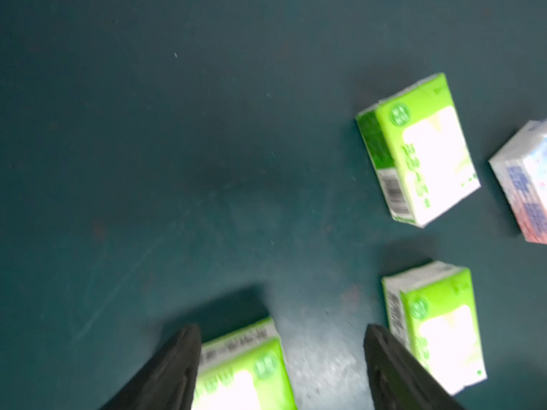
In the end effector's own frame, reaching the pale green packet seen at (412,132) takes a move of 74mm right, 60mm up and 79mm forward.
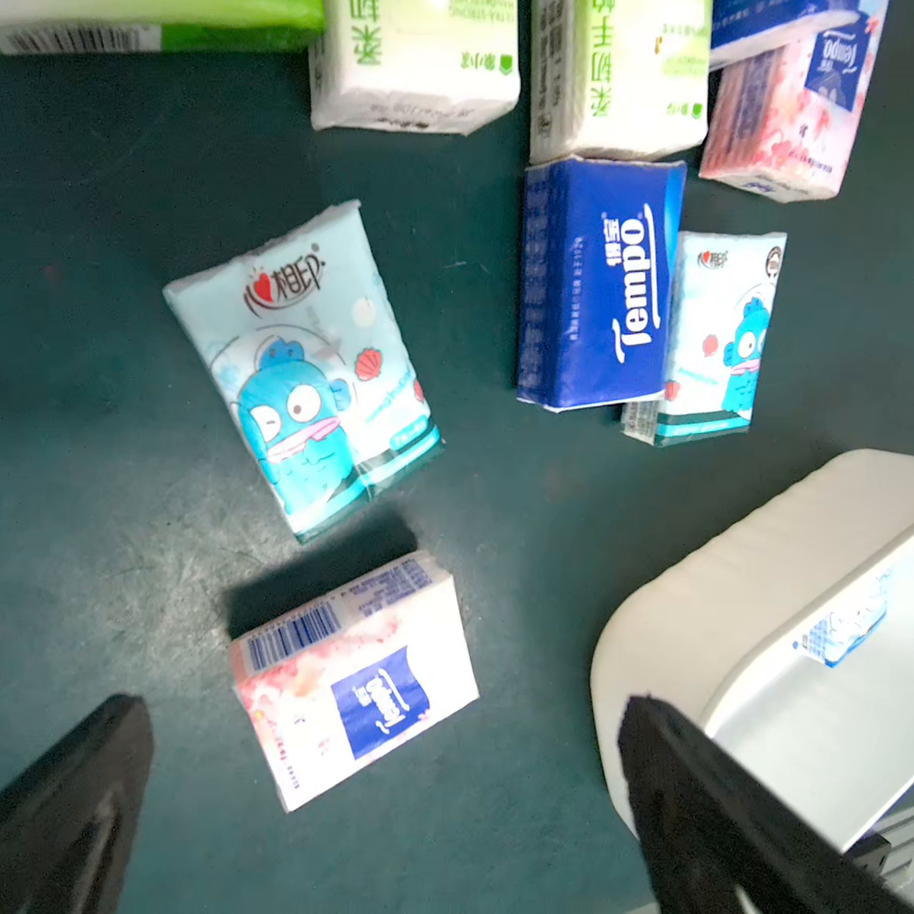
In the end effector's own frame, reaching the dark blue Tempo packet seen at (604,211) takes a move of 66mm right, 74mm up and 109mm forward.
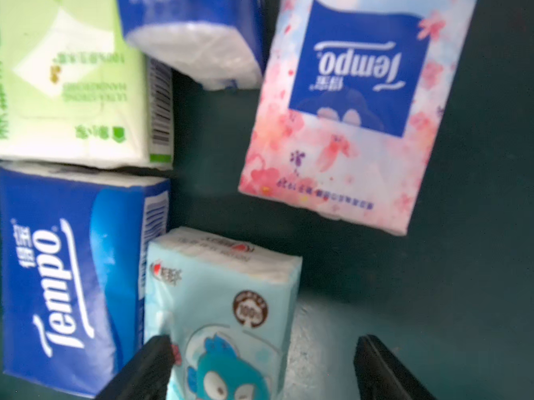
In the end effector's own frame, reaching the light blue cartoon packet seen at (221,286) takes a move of 14mm left, 30mm up and 2mm forward.
